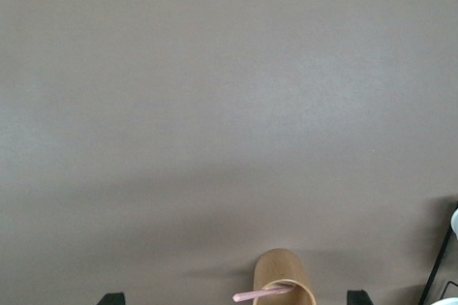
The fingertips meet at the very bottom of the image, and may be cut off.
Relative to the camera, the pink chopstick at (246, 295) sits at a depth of 48 cm.
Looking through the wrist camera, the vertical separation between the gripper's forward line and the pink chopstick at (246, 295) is 15 cm down.
